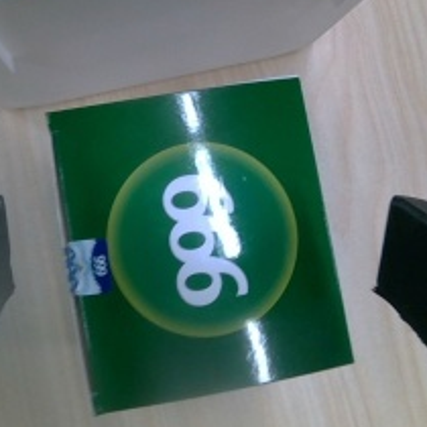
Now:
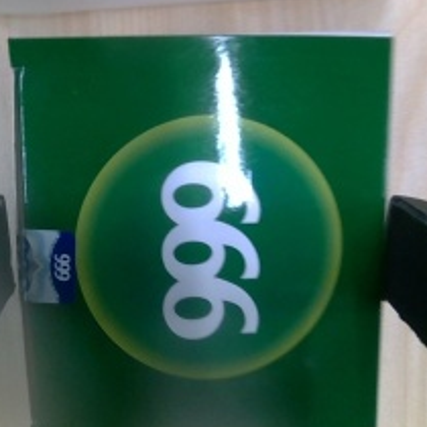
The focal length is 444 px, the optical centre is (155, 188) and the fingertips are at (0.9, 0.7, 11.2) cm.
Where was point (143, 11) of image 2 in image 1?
[126, 90]
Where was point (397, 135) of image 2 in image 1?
[339, 154]
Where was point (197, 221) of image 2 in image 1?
[191, 217]
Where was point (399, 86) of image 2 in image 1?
[329, 115]
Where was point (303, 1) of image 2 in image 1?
[246, 67]
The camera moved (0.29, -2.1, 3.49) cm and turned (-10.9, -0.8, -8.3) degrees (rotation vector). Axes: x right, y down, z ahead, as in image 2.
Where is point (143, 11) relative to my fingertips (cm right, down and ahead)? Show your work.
Match in image 1: (126, 90)
Lens distortion: small
With the camera's turn undone = (126, 90) rotated by (10.9, 0.8, 8.3) degrees = (152, -6)
Disparity in y = -6 - 11 = -17 px
Pixels from centre = -6 - 188 = -194 px
Depth = (focal length * move down - pixels from centre * move ahead) / disparity = (444 * (-2.1) - (-194) * 3.49) / (-17) = (-932.4 - (-677.06)) / (-17) = -255.34 / (-17) = 15.0 cm
Right of the camera = (x - centre x) * depth / focal length = (143 - 155) * 15.0 / 444 = -0.4 cm
Down from the camera = (y - centre y) * depth / focal length = (11 - 188) * 15.0 / 444 = -6.0 cm
Offset = (right, down, depth) - fingertips = (-0.4, -6.0, 15.0) - (0.9, 0.7, 11.2) = (-1.3, -6.7, 3.8) cm
Between the fingers? no
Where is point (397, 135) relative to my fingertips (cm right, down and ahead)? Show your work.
Match in image 1: (339, 154)
Lens distortion: small
With the camera's turn undone = (339, 154) rotated by (10.9, 0.8, 8.3) degrees = (361, 95)
Disparity in y = 95 - 135 = -40 px
Pixels from centre = 95 - 188 = -93 px
Depth = (focal length * move down - pixels from centre * move ahead) / disparity = (444 * (-2.1) - (-93) * 3.49) / (-40) = (-932.4 - (-324.57)) / (-40) = -607.83 / (-40) = 15.2 cm
Right of the camera = (x - centre x) * depth / focal length = (397 - 155) * 15.2 / 444 = 8.3 cm
Down from the camera = (y - centre y) * depth / focal length = (135 - 188) * 15.2 / 444 = -1.8 cm
Offset = (right, down, depth) - fingertips = (8.3, -1.8, 15.2) - (0.9, 0.7, 11.2) = (7.4, -2.5, 4.0) cm
Between the fingers? no
